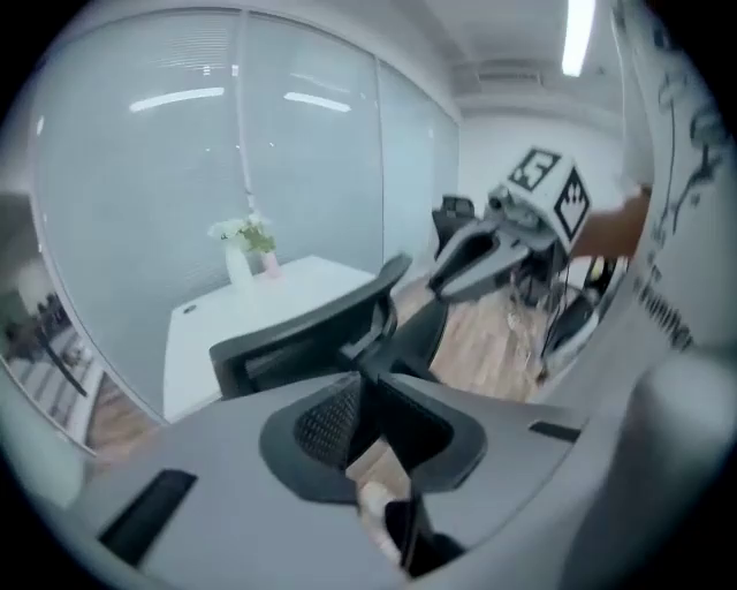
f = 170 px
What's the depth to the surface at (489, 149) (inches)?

Roughly 75 in from the viewpoint.

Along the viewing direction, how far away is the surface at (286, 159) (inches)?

That's 30 in.

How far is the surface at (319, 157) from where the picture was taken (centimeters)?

Depth: 88 cm.

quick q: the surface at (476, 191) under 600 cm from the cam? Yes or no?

Yes

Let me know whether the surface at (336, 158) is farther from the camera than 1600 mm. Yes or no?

No

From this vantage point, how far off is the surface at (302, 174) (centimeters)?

It's about 85 cm away.

